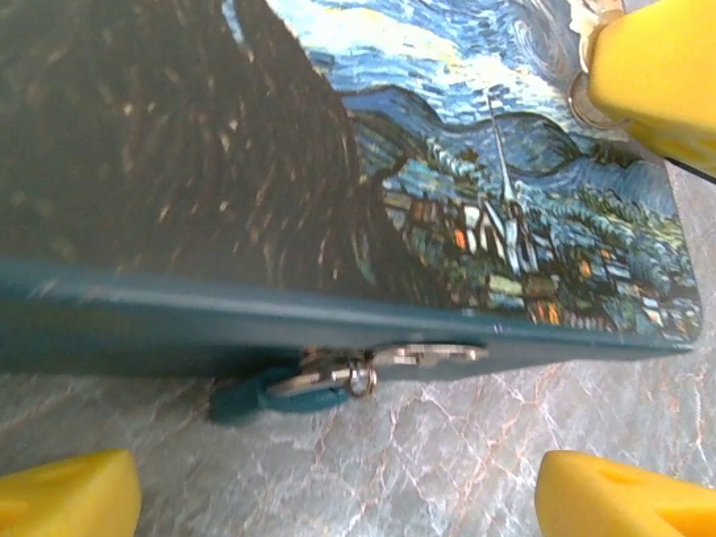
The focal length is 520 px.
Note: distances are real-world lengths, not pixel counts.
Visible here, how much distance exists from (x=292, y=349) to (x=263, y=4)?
5.1cm

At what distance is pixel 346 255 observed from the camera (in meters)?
0.066

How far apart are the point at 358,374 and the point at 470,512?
0.095m

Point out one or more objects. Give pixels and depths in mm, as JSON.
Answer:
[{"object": "tiny teal-blue padlock", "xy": [259, 395], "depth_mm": 106}, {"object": "night-sky painted box", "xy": [444, 165], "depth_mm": 84}]

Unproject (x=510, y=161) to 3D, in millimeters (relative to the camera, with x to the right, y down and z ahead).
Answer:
(28, -19, 96)

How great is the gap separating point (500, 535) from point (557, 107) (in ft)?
0.445

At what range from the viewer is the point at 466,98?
0.093m

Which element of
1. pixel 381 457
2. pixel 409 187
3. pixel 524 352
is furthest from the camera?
pixel 381 457

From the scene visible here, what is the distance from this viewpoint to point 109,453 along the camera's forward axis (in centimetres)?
8.4

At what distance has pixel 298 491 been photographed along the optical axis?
0.432ft

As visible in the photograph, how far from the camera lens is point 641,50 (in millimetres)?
103

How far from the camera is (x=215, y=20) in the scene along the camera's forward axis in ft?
0.209

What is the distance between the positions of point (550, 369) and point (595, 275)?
122 millimetres

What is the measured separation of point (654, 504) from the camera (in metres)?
0.071

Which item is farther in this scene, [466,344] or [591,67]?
[591,67]

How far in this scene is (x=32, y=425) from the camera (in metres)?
0.100

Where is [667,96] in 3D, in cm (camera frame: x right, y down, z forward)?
(5.8, -3.2, 10.1)
